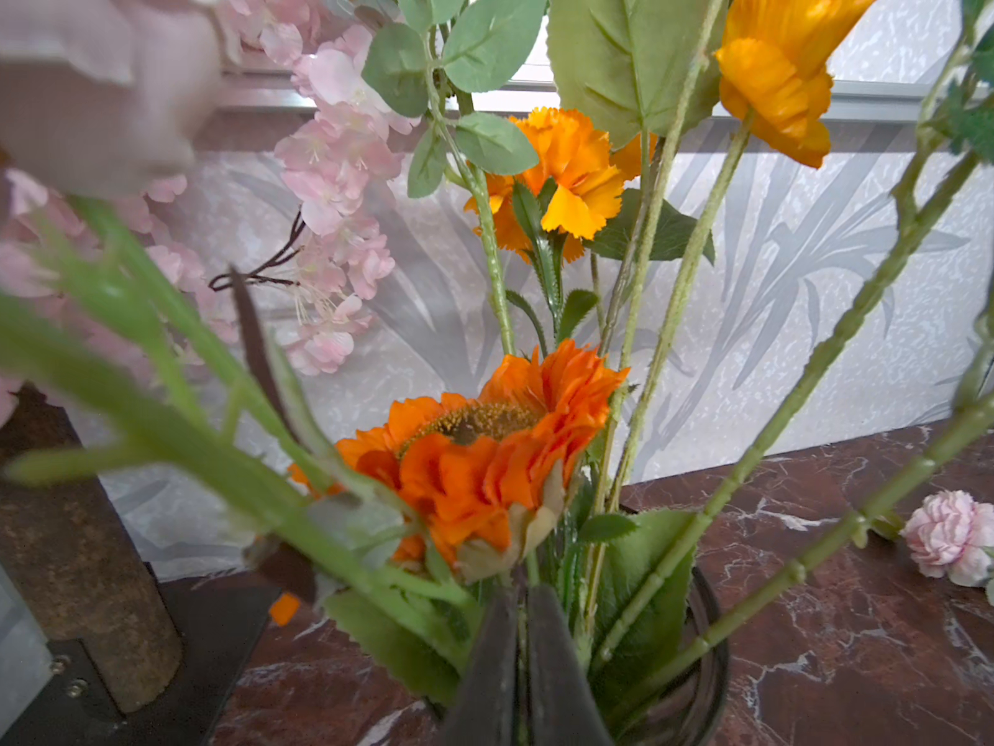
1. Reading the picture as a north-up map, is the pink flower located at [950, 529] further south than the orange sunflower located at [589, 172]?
Yes
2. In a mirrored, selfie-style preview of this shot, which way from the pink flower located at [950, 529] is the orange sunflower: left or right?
Right
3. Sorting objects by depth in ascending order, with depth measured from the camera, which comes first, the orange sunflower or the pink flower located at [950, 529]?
The orange sunflower
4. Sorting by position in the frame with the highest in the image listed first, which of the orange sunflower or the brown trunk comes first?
The orange sunflower
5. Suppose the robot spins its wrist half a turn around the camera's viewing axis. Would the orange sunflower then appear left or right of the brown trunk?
Left
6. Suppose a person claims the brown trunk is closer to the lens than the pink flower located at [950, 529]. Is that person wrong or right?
Right
